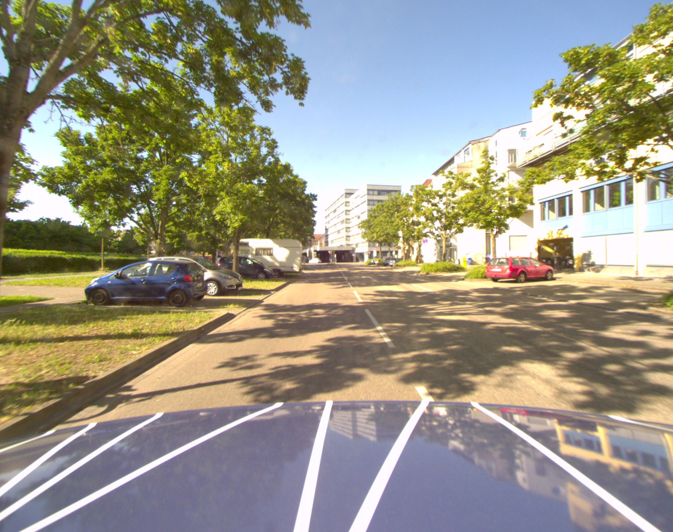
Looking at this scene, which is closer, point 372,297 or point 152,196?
point 372,297

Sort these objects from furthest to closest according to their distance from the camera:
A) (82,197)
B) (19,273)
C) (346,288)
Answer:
1. (19,273)
2. (82,197)
3. (346,288)

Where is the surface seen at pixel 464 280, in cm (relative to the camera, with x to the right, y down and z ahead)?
(804, 93, 1811)

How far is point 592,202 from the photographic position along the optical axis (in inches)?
774

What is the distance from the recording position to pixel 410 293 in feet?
42.8

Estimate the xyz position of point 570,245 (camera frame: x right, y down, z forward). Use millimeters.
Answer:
(19854, -1764, 24569)

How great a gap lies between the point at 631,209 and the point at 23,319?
27.6 metres

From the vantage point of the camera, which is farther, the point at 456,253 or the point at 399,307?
the point at 456,253

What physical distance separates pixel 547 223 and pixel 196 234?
115 feet

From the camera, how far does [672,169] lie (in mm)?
15080

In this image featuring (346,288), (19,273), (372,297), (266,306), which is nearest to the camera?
(266,306)

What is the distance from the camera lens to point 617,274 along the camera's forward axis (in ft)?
58.7

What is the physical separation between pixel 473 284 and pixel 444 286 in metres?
1.75

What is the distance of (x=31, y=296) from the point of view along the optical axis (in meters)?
9.81

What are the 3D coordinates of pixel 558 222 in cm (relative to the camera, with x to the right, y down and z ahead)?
(1743, -343, 2265)

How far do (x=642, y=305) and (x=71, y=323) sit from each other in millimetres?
16198

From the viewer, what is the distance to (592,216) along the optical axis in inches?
774

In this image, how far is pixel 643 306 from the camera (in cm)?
911

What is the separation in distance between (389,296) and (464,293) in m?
3.79

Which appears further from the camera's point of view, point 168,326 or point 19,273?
point 19,273

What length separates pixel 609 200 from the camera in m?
18.5

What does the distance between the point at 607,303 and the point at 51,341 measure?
15082mm

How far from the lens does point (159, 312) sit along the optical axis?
8.12 metres
